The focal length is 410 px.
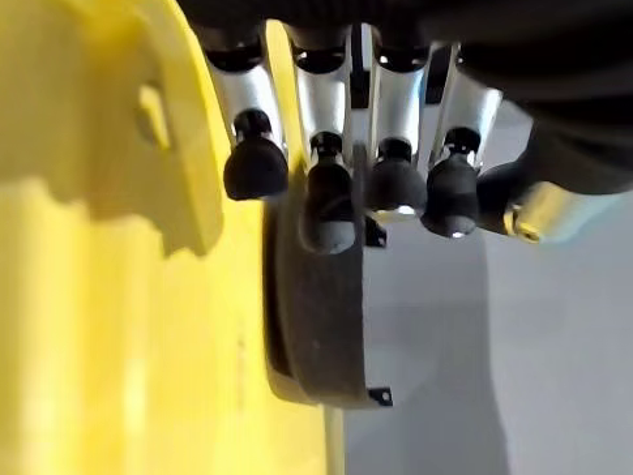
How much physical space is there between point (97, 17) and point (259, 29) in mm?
59

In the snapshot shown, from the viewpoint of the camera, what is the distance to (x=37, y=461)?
0.094 metres

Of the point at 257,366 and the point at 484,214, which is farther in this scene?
the point at 257,366

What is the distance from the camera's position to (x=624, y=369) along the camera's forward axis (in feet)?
1.728

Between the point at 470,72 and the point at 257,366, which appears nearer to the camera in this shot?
the point at 470,72

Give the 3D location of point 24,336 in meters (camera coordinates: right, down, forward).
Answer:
(-0.066, 0.023, 0.097)

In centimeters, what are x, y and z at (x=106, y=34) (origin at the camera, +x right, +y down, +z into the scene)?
(-6.1, -5.9, 13.2)

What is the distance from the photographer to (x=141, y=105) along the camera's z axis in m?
0.141

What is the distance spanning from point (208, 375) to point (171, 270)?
0.145 ft

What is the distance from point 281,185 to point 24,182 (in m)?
0.060

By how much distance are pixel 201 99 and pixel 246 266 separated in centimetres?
7.3

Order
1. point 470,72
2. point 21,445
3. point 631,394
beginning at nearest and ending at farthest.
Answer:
point 470,72 < point 21,445 < point 631,394

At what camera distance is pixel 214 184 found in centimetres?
17.7

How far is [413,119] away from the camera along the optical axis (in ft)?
0.362

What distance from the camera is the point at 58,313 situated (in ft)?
0.343

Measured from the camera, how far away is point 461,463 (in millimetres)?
539

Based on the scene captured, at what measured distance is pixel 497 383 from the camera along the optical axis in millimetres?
556

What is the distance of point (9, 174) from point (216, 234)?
0.260 feet

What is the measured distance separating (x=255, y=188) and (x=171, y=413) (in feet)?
0.266

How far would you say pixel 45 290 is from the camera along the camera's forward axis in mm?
103

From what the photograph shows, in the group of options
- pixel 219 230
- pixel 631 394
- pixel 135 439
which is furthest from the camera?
pixel 631 394

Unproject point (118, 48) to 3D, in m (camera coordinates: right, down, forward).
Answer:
(-0.059, -0.056, 0.135)

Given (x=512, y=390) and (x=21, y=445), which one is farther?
(x=512, y=390)
